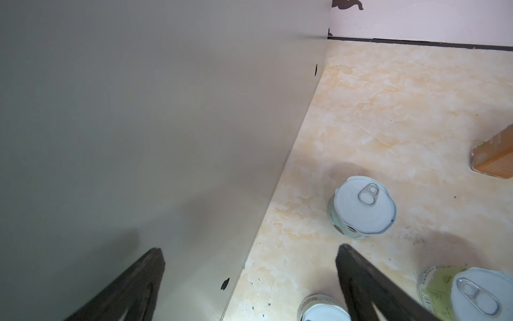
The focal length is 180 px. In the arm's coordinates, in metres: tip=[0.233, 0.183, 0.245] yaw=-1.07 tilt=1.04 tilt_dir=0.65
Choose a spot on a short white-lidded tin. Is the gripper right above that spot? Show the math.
Short white-lidded tin: at (362, 211)
Spot straight below the gripper: (283, 264)
Error right in the picture ≈ 0.117 m
Error up in the picture ≈ 0.056 m
Picture right, in the arm's axes = (cos(yaw), sin(yaw)) = (cos(-1.07), sin(-1.07)) = (0.480, -0.877)
Picture up, in the arm's axes = (-sin(yaw), cos(yaw)) = (0.877, 0.480)
Move = error right · picture right + error up · picture up = 0.117 · (0.480, -0.877) + 0.056 · (0.877, 0.480) = (0.105, -0.076) m
New position = tip + move = (0.233, 0.183) + (0.105, -0.076) = (0.338, 0.107) m
Length of the move = √(0.105² + (-0.076)²) = 0.130 m
Lined up (within 0.02 m)? 0.130 ≥ 0.02, so no
